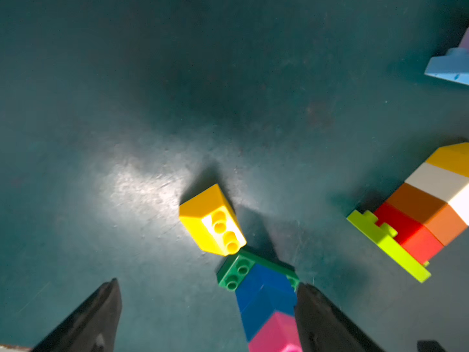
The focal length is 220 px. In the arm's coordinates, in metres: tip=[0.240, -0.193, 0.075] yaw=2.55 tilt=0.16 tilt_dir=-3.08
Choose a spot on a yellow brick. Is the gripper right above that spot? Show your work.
Yellow brick: pixel (209, 220)
Where the gripper would land: (200, 236)
Error right in the image ≈ 0.005 m
Error up in the image ≈ 0.013 m
Image right, in the arm's axes = (cos(yaw), sin(yaw)) = (cos(2.55), sin(2.55)) = (-0.830, 0.558)
Image up, in the arm's axes = (-sin(yaw), cos(yaw)) = (-0.558, -0.830)
Move = error right × image right + error up × image up = 0.005 × (-0.830, 0.558) + 0.013 × (-0.558, -0.830) = (-0.011, -0.008) m
Target = tip + move = (0.240, -0.193) + (-0.011, -0.008) = (0.229, -0.201) m
Length of the move = √((-0.011)² + (-0.008)²) = 0.014 m
Lined up (within 0.02 m)? 0.014 < 0.02, so yes
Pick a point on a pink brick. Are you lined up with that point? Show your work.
Pink brick: pixel (275, 349)
Where the gripper would land: (200, 236)
Error right in the image ≈ 0.038 m
Error up in the image ≈ -0.047 m
Image right, in the arm's axes = (cos(yaw), sin(yaw)) = (cos(2.55), sin(2.55)) = (-0.830, 0.558)
Image up, in the arm's axes = (-sin(yaw), cos(yaw)) = (-0.558, -0.830)
Move = error right × image right + error up × image up = 0.038 × (-0.830, 0.558) + (-0.047) × (-0.558, -0.830) = (-0.005, 0.060) m
Target = tip + move = (0.240, -0.193) + (-0.005, 0.060) = (0.235, -0.133) m
Length of the move = √((-0.005)² + 0.060²) = 0.060 m
Lined up (within 0.02 m)? 0.060 ≥ 0.02, so no
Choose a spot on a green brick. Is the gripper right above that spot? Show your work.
Green brick: pixel (239, 263)
Where the gripper would land: (200, 236)
Error right in the image ≈ 0.030 m
Error up in the image ≈ -0.035 m
Image right, in the arm's axes = (cos(yaw), sin(yaw)) = (cos(2.55), sin(2.55)) = (-0.830, 0.558)
Image up, in the arm's axes = (-sin(yaw), cos(yaw)) = (-0.558, -0.830)
Move = error right × image right + error up × image up = 0.030 × (-0.830, 0.558) + (-0.035) × (-0.558, -0.830) = (-0.005, 0.046) m
Target = tip + move = (0.240, -0.193) + (-0.005, 0.046) = (0.235, -0.147) m
Length of the move = √((-0.005)² + 0.046²) = 0.046 m
Lined up (within 0.02 m)? 0.046 ≥ 0.02, so no
